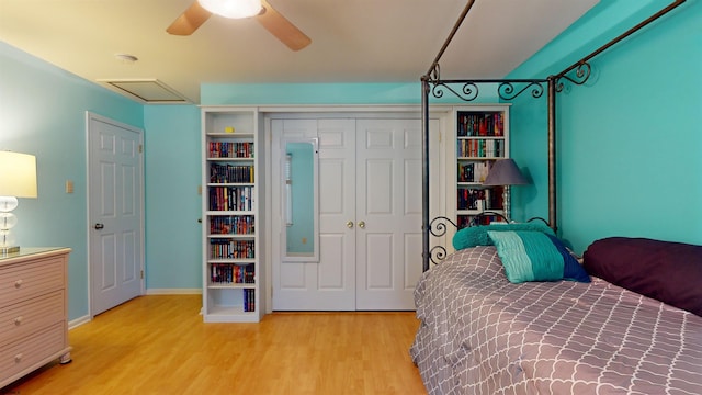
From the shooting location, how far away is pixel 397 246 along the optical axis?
3.35 m

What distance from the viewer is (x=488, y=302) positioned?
1405 mm

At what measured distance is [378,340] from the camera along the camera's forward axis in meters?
2.66

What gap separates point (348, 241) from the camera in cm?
336

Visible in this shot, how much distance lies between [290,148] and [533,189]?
228cm

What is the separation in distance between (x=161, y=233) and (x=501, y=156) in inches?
153

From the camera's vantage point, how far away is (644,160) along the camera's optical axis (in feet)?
5.46

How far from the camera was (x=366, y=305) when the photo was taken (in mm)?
3357

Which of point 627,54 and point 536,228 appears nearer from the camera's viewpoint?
point 627,54

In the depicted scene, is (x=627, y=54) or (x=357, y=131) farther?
(x=357, y=131)

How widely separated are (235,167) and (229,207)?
0.40m

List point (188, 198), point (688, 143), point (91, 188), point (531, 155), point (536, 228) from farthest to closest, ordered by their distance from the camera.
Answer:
point (188, 198) > point (91, 188) > point (531, 155) > point (536, 228) > point (688, 143)

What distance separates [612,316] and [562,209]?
49.9 inches

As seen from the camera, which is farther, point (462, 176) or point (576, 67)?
point (462, 176)

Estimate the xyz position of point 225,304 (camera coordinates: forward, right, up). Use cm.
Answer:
(335, -129, -110)

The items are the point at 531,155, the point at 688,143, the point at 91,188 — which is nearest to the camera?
the point at 688,143

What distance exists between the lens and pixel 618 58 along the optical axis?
1812 millimetres

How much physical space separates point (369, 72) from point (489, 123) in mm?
1234

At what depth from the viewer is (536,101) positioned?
103 inches

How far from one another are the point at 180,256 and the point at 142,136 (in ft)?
4.94

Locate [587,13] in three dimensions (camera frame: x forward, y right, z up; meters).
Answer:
(2.03, 1.47, 1.14)

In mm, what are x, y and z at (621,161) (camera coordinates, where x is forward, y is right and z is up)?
(1806, 1493, 197)

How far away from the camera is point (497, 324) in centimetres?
125
